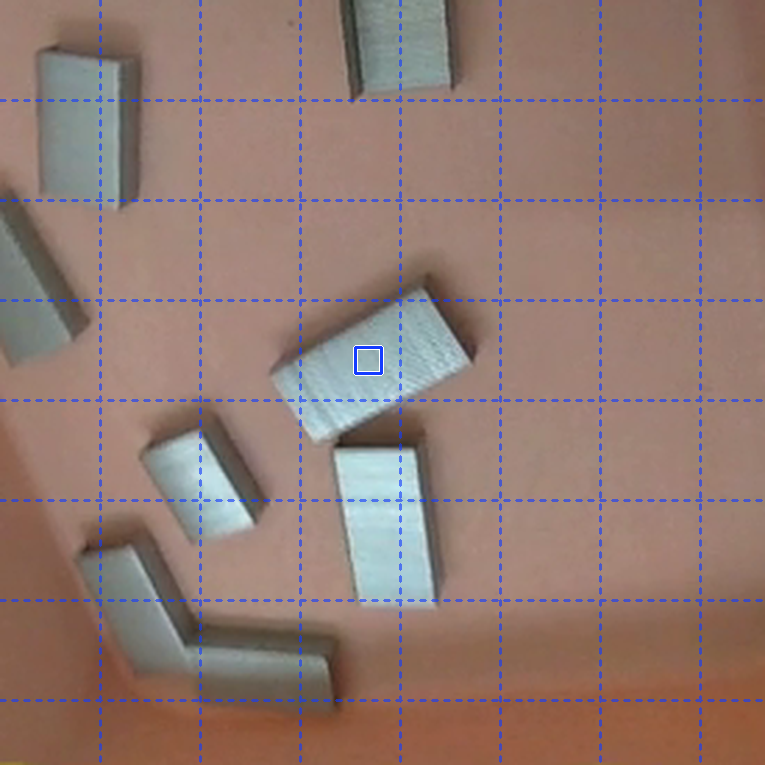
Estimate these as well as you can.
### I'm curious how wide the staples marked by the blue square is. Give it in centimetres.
Approx. 1.3 centimeters

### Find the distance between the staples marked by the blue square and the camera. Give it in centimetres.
Approx. 15.2 centimeters

